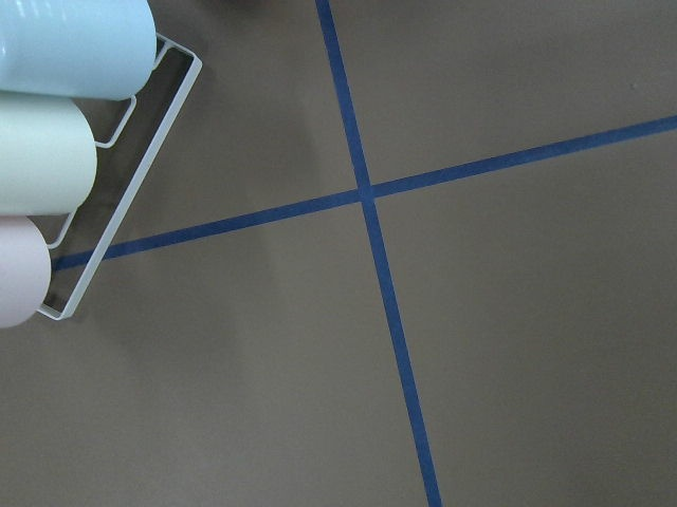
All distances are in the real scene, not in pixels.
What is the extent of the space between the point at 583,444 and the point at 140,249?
1.190 feet

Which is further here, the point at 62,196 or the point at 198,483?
the point at 198,483

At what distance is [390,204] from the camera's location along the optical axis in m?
0.36

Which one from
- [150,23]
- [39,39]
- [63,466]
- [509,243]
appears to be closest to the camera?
[39,39]

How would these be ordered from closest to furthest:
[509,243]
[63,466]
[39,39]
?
[39,39], [509,243], [63,466]

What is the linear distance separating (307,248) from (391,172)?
85mm

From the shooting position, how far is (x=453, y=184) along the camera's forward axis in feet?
1.19

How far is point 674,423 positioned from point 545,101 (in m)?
0.25

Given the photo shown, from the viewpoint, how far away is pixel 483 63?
0.36m

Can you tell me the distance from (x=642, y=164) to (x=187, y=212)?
33.7 cm

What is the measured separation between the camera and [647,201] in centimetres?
35.6

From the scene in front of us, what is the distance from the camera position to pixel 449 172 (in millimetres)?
362

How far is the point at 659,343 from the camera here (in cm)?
35.8

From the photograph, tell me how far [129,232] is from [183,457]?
0.18m

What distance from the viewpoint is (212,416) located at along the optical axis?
0.38 meters

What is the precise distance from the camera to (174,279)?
376 millimetres

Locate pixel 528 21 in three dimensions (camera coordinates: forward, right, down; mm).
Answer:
(357, 138, -171)

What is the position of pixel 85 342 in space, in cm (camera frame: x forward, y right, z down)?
(38.1, -19.7, 6.7)

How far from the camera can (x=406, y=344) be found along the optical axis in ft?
1.21

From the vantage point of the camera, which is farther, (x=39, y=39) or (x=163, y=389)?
(x=163, y=389)

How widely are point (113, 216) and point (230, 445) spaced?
0.20 metres

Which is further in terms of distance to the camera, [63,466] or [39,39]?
[63,466]

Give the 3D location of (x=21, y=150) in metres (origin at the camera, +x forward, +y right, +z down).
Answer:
(0.251, -0.162, -0.054)
